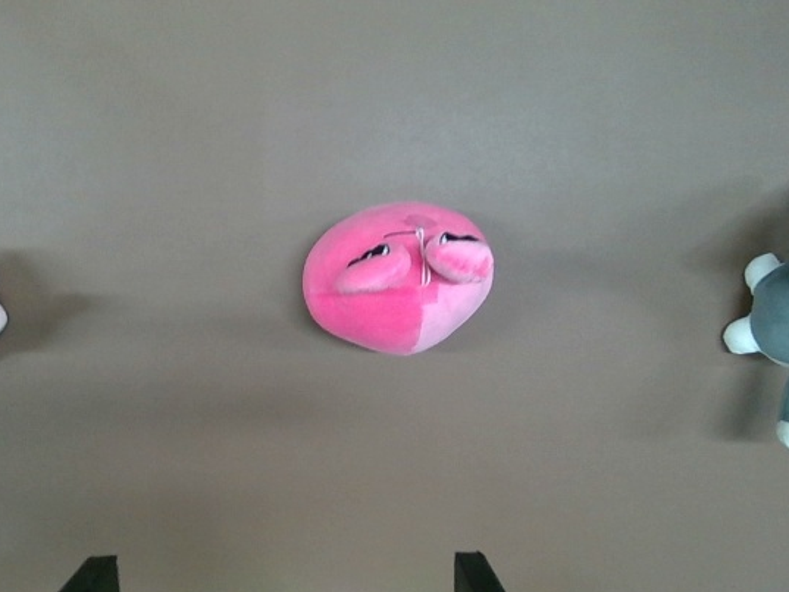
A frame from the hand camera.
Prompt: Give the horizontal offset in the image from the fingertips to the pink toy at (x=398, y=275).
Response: 74 mm right

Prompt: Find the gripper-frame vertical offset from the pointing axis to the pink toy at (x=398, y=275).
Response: 89 mm up

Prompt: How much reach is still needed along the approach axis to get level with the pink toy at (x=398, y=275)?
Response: 311 mm

